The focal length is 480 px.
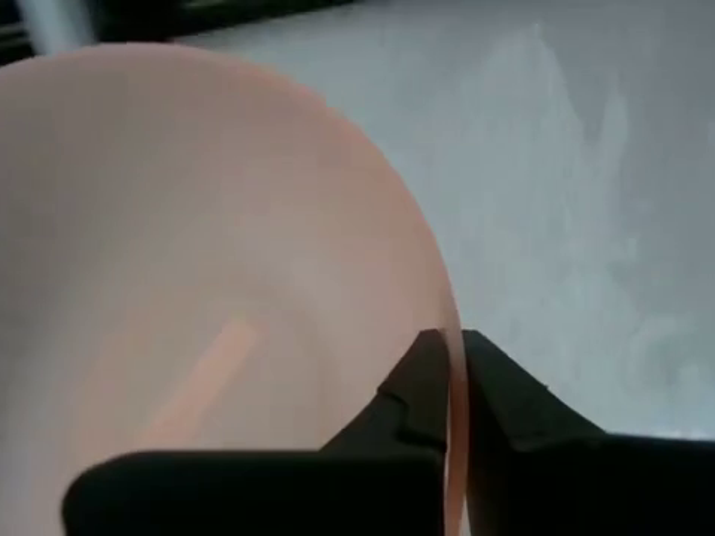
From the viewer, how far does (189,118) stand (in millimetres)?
143

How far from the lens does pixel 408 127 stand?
319 millimetres

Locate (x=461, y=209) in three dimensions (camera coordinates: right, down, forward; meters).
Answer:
(0.060, -0.034, 0.277)

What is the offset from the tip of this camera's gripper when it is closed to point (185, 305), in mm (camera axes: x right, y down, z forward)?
(-75, -6, 54)

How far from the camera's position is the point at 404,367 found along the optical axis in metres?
0.083

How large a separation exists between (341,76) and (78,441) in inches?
11.66

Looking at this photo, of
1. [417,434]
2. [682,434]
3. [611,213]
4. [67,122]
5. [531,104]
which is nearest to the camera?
[417,434]

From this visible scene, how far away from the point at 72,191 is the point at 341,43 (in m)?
0.286

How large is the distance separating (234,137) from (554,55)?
255mm

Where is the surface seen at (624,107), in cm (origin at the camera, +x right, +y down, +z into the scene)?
(15.8, -9.4, 27.2)

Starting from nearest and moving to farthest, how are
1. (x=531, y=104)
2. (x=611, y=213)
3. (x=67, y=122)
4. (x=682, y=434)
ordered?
(x=67, y=122) < (x=682, y=434) < (x=611, y=213) < (x=531, y=104)

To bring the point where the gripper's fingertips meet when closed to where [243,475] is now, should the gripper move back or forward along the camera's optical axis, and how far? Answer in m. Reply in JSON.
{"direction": "back", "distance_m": 0.073}

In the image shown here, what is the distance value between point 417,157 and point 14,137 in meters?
0.214

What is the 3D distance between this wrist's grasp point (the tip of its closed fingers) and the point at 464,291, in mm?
149

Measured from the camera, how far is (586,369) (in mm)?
214

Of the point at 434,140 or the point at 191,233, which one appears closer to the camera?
the point at 191,233

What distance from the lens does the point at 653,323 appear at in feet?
0.700

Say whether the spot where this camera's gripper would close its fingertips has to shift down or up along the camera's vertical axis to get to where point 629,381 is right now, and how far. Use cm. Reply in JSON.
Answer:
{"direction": "down", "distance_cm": 3.2}

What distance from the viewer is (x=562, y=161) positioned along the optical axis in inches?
10.60

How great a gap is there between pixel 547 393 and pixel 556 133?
0.248 meters

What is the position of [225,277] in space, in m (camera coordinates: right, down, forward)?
(-0.043, 0.003, 0.160)

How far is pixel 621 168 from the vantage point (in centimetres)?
25.5

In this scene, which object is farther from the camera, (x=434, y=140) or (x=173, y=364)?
(x=434, y=140)

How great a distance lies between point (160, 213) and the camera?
158 mm

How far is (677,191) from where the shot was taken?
0.782 ft

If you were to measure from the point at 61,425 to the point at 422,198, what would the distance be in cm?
20.7

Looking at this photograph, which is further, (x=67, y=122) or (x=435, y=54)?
(x=435, y=54)
